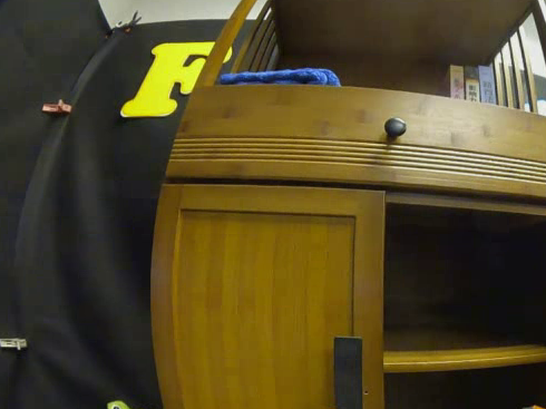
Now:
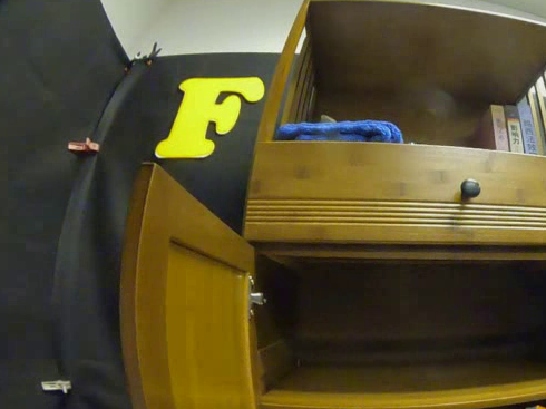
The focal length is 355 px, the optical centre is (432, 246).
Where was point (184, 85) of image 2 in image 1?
[156, 49]
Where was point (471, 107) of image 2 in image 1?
[434, 70]
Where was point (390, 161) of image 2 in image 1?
[318, 101]
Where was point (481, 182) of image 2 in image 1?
[410, 122]
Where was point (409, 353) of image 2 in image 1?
hidden
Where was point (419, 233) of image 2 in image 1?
[338, 171]
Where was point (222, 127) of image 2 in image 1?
[186, 87]
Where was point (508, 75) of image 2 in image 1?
[474, 39]
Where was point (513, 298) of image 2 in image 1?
[462, 263]
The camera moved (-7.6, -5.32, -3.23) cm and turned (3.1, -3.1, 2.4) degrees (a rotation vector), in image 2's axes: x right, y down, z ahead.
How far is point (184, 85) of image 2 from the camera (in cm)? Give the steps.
Match in image 1: (156, 49)
Lens distortion: too large to triangulate
Estimated depth ≈ 80.7 cm
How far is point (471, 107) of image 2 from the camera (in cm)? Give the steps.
Match in image 1: (434, 70)
Lens distortion: too large to triangulate
Estimated depth ≈ 92.7 cm
